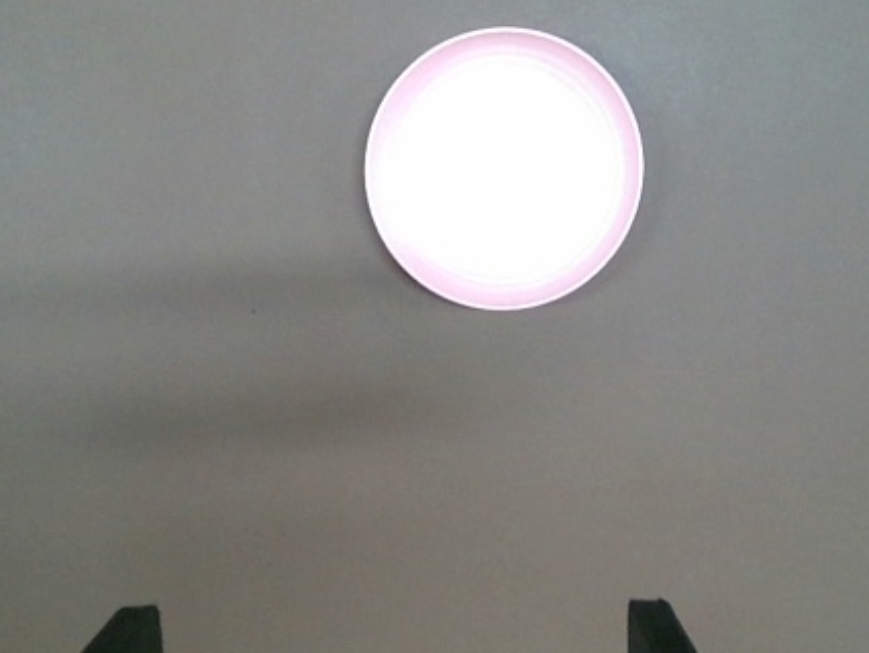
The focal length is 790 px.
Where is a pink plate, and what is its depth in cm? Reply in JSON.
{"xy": [504, 152], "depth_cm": 56.7}
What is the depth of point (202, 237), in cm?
59.4
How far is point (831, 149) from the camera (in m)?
0.573
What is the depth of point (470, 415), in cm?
62.1
